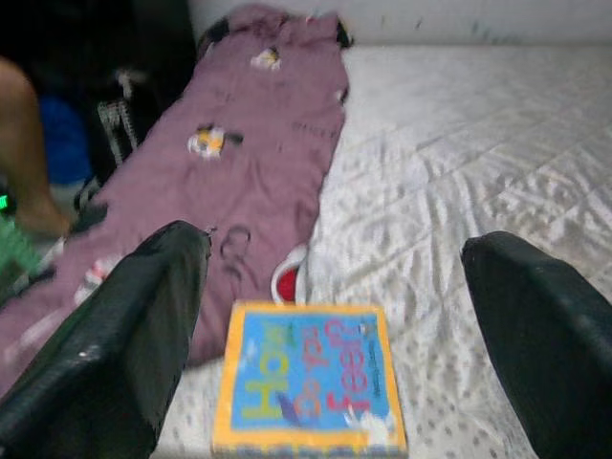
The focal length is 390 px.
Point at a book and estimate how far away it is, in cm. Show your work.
Position in the image: (306, 378)
Opposite edges: (221, 377), (396, 383)
Size in the image = √((396 − 221)² + (383 − 377)²) = 175 px
Real size ≈ 18.7 cm
Depth = focal length × real size ÷ size in the image = 390 × 18.7 ÷ 175 = 41.7 cm
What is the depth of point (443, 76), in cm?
108.3
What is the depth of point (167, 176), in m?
0.72
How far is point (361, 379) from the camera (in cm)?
41.9
